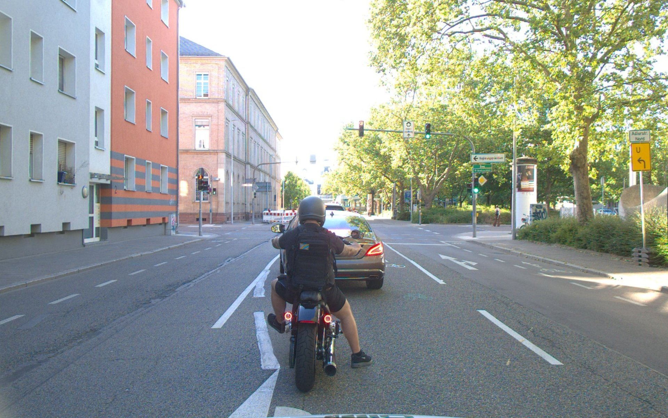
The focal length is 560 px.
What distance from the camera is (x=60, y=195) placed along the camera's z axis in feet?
57.3

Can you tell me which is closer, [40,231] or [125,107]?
[40,231]

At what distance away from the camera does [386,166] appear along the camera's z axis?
70081 mm

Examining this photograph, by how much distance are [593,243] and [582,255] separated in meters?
0.99

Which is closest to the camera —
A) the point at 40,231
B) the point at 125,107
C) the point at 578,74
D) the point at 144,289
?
the point at 144,289

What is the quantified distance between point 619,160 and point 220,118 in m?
34.3

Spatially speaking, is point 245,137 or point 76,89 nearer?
point 76,89

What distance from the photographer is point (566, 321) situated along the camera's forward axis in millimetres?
7894

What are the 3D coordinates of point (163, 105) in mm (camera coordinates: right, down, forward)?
(-8952, -4844, 28540)

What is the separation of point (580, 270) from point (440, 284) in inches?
224

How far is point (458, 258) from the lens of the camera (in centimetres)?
1725

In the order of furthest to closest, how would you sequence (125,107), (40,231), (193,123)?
(193,123), (125,107), (40,231)

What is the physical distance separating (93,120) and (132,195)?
182 inches

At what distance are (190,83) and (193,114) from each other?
99.8 inches

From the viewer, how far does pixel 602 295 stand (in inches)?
405

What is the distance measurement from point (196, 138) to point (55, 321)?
4193cm

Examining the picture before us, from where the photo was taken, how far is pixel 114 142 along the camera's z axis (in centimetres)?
2197

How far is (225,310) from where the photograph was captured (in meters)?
8.45

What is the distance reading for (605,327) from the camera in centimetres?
751

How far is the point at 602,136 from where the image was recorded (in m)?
22.1

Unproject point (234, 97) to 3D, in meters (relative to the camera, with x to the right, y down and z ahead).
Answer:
(-10.03, -9.85, 53.65)

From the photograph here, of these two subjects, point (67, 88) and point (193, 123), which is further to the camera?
point (193, 123)

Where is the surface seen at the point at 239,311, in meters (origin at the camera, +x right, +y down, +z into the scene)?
(-1.49, 1.50, 8.40)
